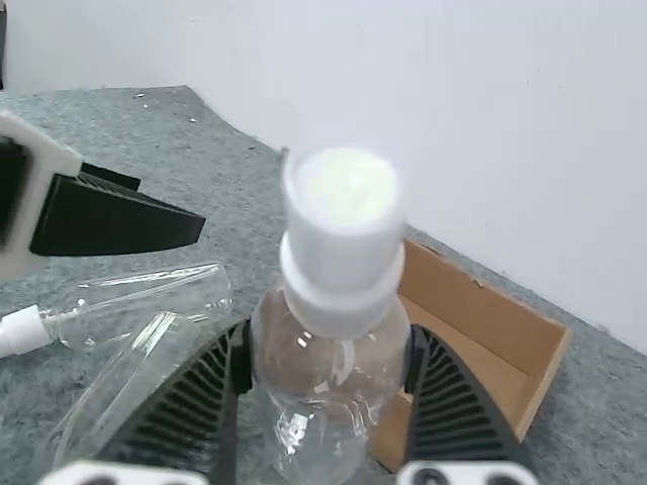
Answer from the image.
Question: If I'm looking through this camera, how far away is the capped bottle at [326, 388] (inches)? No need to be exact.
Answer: 5

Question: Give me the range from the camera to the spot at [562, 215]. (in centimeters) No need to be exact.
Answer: 45

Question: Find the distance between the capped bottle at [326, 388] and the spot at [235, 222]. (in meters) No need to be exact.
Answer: 0.34

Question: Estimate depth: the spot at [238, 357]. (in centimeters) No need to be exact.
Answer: 12

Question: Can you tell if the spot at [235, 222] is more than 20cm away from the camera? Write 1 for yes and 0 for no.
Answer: 1

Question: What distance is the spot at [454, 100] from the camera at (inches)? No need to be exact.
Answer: 19

